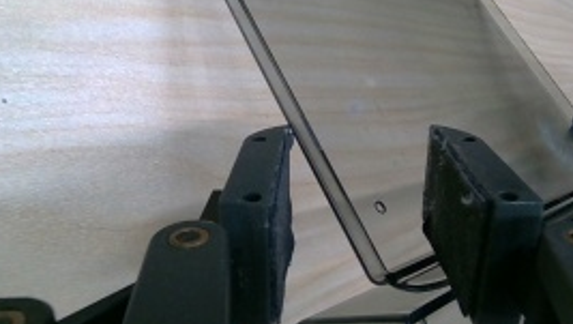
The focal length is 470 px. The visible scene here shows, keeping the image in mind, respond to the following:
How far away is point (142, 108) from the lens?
0.369ft

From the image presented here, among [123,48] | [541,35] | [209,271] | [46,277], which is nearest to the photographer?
[209,271]

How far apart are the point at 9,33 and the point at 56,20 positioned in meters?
0.010

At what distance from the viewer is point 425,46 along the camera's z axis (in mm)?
200

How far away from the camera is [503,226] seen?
2.76 inches

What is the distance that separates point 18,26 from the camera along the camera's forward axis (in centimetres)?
10.0

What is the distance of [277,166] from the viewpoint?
0.085 meters

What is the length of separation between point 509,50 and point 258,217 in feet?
0.773

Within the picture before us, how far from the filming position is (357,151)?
15.2 centimetres

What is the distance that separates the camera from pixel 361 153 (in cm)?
15.3

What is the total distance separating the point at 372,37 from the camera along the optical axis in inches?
6.95

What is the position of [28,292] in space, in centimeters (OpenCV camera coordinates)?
(-4.7, 2.4, 8.9)

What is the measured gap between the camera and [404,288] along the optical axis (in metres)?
0.088

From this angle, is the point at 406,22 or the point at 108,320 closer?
the point at 108,320

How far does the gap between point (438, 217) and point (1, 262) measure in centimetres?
8.3

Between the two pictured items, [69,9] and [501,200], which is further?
[69,9]

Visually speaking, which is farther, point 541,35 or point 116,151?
point 541,35

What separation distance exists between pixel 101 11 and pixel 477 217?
0.309 feet

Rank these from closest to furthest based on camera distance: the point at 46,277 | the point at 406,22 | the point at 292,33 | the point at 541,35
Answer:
the point at 46,277
the point at 292,33
the point at 406,22
the point at 541,35

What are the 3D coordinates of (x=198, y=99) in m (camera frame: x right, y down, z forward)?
(-0.022, -0.016, 0.122)

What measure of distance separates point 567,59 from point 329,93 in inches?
10.81

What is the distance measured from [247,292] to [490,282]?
0.040m

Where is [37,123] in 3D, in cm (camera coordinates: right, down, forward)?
(-4.9, -0.8, 9.8)
